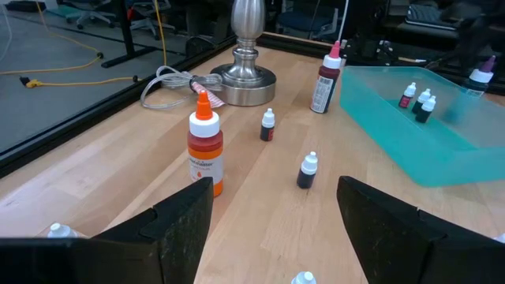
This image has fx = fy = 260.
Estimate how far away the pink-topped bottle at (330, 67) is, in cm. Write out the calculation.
Actual size: about 12.0 cm
Opposite edges: (317, 112), (338, 41)
Size in the image = sqrt((338 - 317)^2 + (112 - 41)^2) = 74 px
Distance from the camera = focal length * actual size / size in the image = 260 * 12.0 / 74 = 42.2 cm
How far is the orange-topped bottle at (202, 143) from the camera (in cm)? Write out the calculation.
Actual size: about 3.3 cm
Opposite edges: (188, 143), (222, 143)
Size in the image = 222 - 188 = 34 px
Distance from the camera = focal length * actual size / size in the image = 260 * 3.3 / 34 = 25.2 cm
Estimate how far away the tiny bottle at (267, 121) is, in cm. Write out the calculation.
Actual size: about 4.9 cm
Opposite edges: (265, 141), (270, 108)
Size in the image = sqrt((270 - 265)^2 + (141 - 108)^2) = 33 px
Distance from the camera = focal length * actual size / size in the image = 260 * 4.9 / 33 = 38.6 cm
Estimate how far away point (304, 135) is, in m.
0.400
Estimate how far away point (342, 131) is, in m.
0.418
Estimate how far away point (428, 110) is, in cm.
46.0
